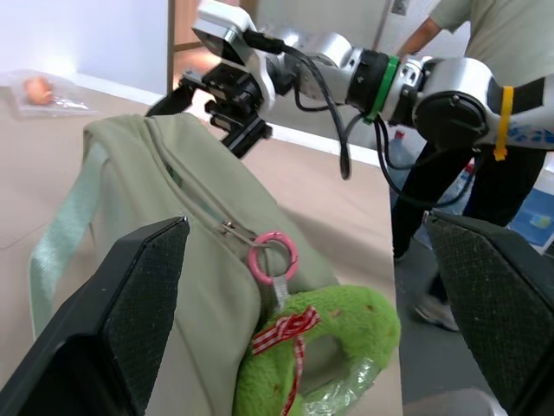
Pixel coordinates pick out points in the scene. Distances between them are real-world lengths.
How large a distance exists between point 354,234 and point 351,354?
304mm

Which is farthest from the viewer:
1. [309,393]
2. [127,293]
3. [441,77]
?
[441,77]

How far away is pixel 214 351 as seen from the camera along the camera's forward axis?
14.2cm

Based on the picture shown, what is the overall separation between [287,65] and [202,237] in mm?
234

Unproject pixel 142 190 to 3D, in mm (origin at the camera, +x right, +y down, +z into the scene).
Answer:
(-80, -10, 195)

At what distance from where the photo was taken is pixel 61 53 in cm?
79.4

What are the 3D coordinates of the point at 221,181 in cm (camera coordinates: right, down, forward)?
(-3.6, -1.5, 20.5)

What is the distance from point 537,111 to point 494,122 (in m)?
0.032

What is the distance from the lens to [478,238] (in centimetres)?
7.7

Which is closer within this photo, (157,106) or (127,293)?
(127,293)

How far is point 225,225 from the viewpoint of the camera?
0.588ft

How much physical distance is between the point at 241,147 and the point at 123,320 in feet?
0.884

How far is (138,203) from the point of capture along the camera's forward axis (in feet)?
0.621

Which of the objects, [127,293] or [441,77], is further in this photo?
[441,77]

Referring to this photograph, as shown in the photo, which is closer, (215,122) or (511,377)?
(511,377)

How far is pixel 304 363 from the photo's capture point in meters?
0.157

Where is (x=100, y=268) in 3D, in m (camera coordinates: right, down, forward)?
(-0.037, 0.013, 0.069)

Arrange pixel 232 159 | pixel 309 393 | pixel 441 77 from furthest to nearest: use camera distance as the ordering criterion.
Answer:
pixel 441 77, pixel 232 159, pixel 309 393

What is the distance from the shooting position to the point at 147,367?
0.234 feet

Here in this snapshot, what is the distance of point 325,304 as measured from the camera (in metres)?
0.153

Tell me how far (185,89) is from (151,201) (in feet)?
0.608

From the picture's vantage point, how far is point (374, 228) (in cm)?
48.0

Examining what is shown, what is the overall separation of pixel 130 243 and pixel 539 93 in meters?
0.347
